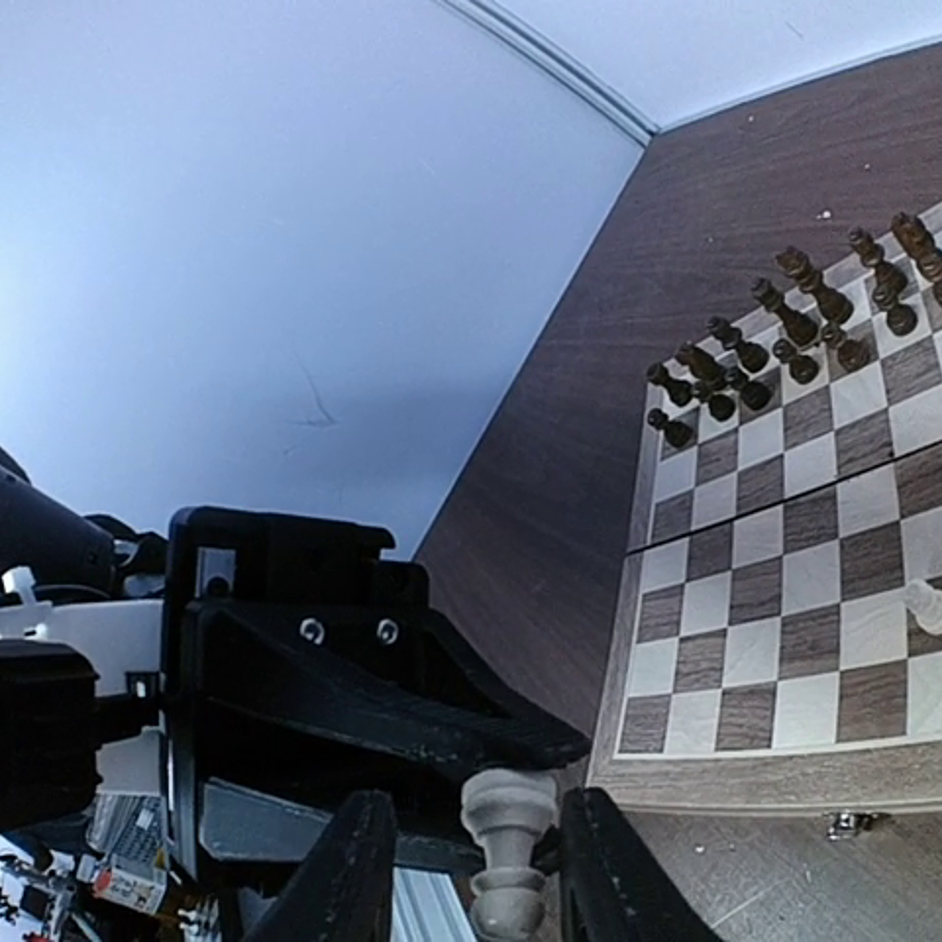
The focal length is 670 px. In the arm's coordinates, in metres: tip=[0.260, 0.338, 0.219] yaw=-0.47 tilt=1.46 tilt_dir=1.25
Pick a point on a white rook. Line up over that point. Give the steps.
White rook: pixel (929, 603)
Spot straight below the gripper: (507, 830)
Offset right in the picture ~ 0.051 m
Offset up in the picture ~ 0.082 m
Picture right, in the arm's axes = (cos(yaw), sin(yaw)) = (cos(-0.47), sin(-0.47)) = (0.892, -0.453)
Picture up, in the arm's axes = (-sin(yaw), cos(yaw)) = (0.453, 0.892)
Move = offset right * picture right + offset up * picture up = 0.051 * (0.892, -0.453) + 0.082 * (0.453, 0.892) = (0.083, 0.050) m
Goal = tip + move = (0.260, 0.338) + (0.083, 0.050) = (0.343, 0.388) m
Distance to move = sqrt(0.083**2 + 0.050**2) = 0.097 m
Lined up to begin with (within 0.02 m)? 0.097 >= 0.02, so no
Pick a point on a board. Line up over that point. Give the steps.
Board: pixel (772, 662)
Spot straight below the gripper: (507, 830)
Offset right in the picture ~ -0.022 m, after correcting for the viewing angle (in raw pixels, the point is right of the landing spot)
Offset up in the picture ~ 0.121 m
Picture right, in the arm's axes = (cos(yaw), sin(yaw)) = (cos(-0.47), sin(-0.47)) = (0.892, -0.453)
Picture up, in the arm's axes = (-sin(yaw), cos(yaw)) = (0.453, 0.892)
Move = offset right * picture right + offset up * picture up = -0.022 * (0.892, -0.453) + 0.121 * (0.453, 0.892) = (0.035, 0.118) m
Goal = tip + move = (0.260, 0.338) + (0.035, 0.118) = (0.295, 0.456) m
Distance to move = sqrt(0.035**2 + 0.118**2) = 0.123 m
Lined up to begin with (within 0.02 m)? 0.123 >= 0.02, so no
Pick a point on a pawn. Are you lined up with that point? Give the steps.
Pawn: pixel (801, 367)
Spot straight below the gripper: (507, 830)
Offset right in the picture ~ 0.069 m
Offset up in the picture ~ 0.240 m
Picture right, in the arm's axes = (cos(yaw), sin(yaw)) = (cos(-0.47), sin(-0.47)) = (0.892, -0.453)
Picture up, in the arm's axes = (-sin(yaw), cos(yaw)) = (0.453, 0.892)
Move = offset right * picture right + offset up * picture up = 0.069 * (0.892, -0.453) + 0.240 * (0.453, 0.892) = (0.170, 0.183) m
Goal = tip + move = (0.260, 0.338) + (0.170, 0.183) = (0.430, 0.521) m
Distance to move = sqrt(0.170**2 + 0.183**2) = 0.250 m
Lined up (within 0.02 m)? 0.250 >= 0.02, so no
